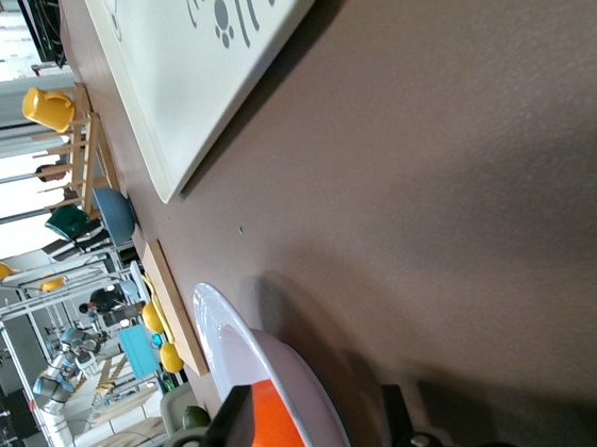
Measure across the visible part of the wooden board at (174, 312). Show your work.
Real size ≈ 23.8 cm
Edges: (147, 244), (199, 374)
Apparent size = √((199 − 147)² + (374 − 244)²) = 140 px
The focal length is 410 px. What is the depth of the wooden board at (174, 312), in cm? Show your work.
Distance = focal length × real size ÷ apparent size = 410 × 23.8 ÷ 140 = 69.7 cm
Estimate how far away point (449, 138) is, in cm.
10.1
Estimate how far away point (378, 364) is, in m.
0.171
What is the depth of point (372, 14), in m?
0.108
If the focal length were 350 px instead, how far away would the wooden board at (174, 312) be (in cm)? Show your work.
Distance = focal length × real size ÷ apparent size = 350 × 23.8 ÷ 140 = 59.5 cm
